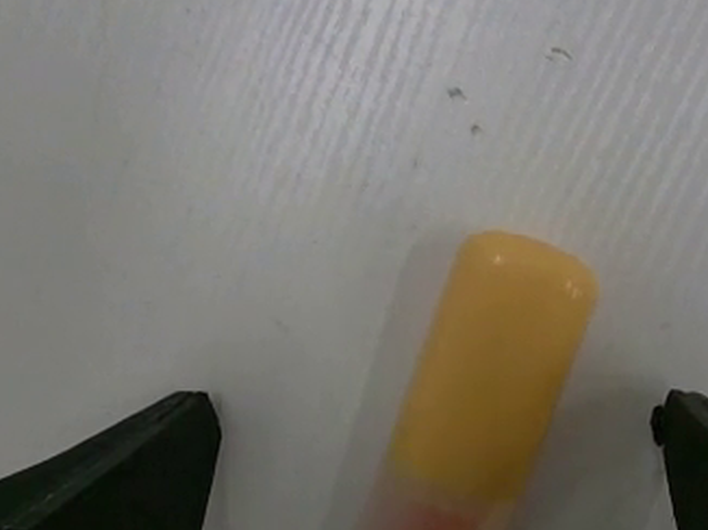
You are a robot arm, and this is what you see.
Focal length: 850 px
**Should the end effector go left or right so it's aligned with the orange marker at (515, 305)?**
right

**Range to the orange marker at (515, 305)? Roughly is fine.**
approx. 132 millimeters

